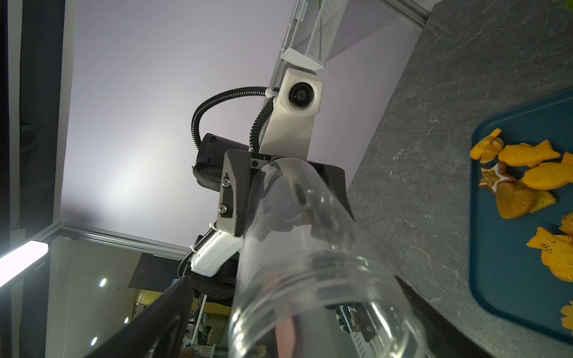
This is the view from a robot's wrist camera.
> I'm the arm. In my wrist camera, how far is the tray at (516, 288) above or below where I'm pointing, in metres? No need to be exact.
0.17 m down
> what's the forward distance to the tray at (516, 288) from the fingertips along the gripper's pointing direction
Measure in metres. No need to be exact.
0.12 m
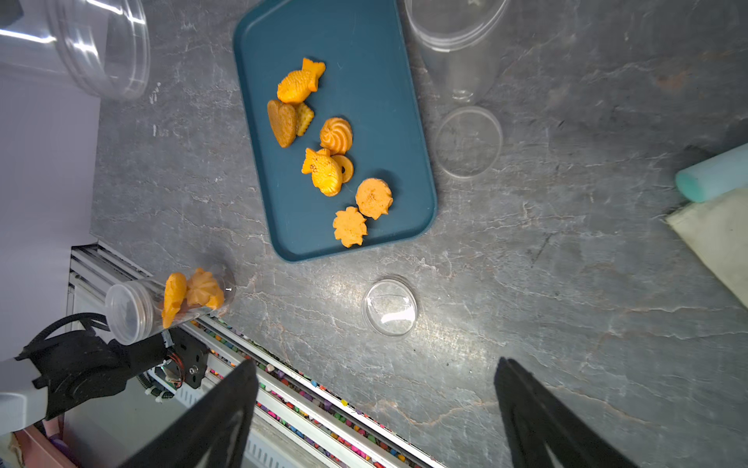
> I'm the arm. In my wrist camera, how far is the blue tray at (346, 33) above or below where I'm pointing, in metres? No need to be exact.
0.14 m up
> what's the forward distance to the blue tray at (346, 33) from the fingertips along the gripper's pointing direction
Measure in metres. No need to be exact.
0.30 m
